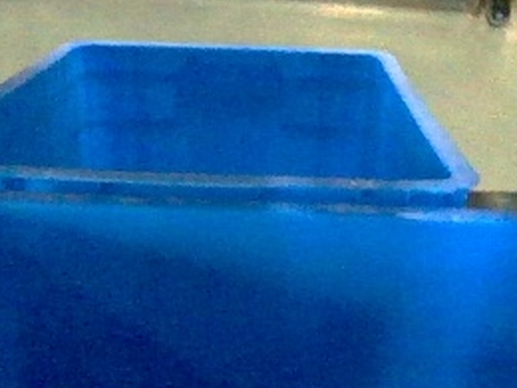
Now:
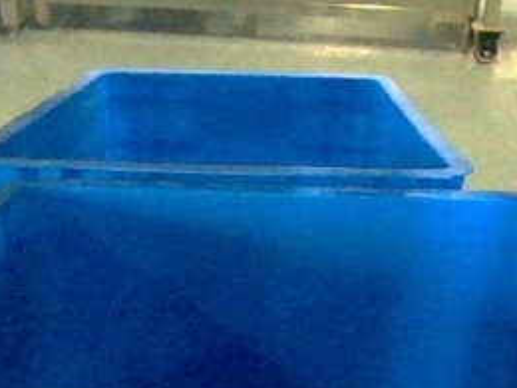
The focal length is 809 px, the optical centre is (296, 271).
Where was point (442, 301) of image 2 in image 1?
[439, 336]
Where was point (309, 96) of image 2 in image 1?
[303, 73]
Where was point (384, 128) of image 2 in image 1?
[383, 113]
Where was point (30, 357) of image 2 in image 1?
out of view
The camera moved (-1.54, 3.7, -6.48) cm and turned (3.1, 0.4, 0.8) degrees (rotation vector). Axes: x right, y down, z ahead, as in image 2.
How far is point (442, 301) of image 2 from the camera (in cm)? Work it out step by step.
Match in image 1: (439, 336)
Lens distortion: small
Corrected for the turn = (439, 336) rotated by (-3.1, -0.4, -0.8) degrees = (435, 378)
Parallax in y = 378 - 301 = 77 px
Pixels from centre = 378 - 271 = 107 px
Depth = (focal length * move down - pixels from centre * move ahead) / parallax = (809 * 3.7 - 107 * (-6.48)) / 77 = (2993.3 - (-693.36)) / 77 = 3686.66 / 77 = 47.9 cm
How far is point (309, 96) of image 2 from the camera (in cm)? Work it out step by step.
Match in image 1: (303, 73)
Lens distortion: small
Corrected for the turn = (303, 73) rotated by (-3.1, -0.4, -0.8) degrees = (295, 119)
Parallax in y = 119 - 96 = 23 px
Pixels from centre = 119 - 271 = -152 px
Depth = (focal length * move down - pixels from centre * move ahead) / parallax = (809 * 3.7 - (-152) * (-6.48)) / 23 = (2993.3 - 984.96) / 23 = 2008.34 / 23 = 87.3 cm
